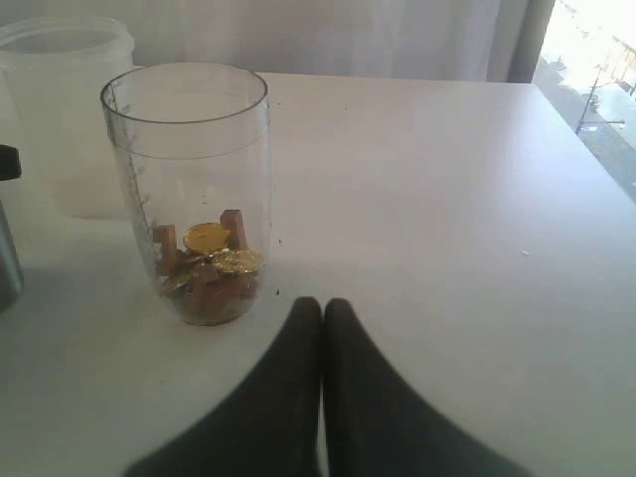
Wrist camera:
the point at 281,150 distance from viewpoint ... 54.3 centimeters.
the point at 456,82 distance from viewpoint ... 72.7 centimeters.
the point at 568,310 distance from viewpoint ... 35.8 centimeters.
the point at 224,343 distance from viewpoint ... 32.4 centimeters.
